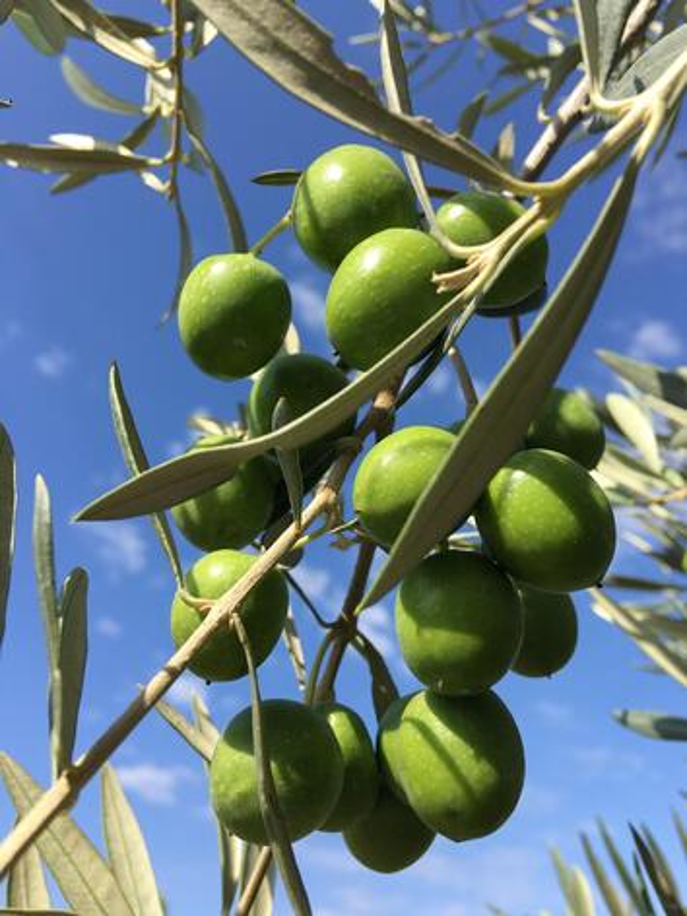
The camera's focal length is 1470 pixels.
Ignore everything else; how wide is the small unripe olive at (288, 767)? I'd estimate 2 centimetres.
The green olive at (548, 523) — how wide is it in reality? Around 2 centimetres across.
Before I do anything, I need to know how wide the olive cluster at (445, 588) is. 7 centimetres, roughly.
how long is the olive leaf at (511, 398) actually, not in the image It's about 6 centimetres long.
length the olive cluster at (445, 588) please Roughly 12 centimetres.
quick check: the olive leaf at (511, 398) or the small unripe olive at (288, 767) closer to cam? The olive leaf is closer to the camera.
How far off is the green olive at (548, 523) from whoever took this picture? Approximately 22 centimetres.
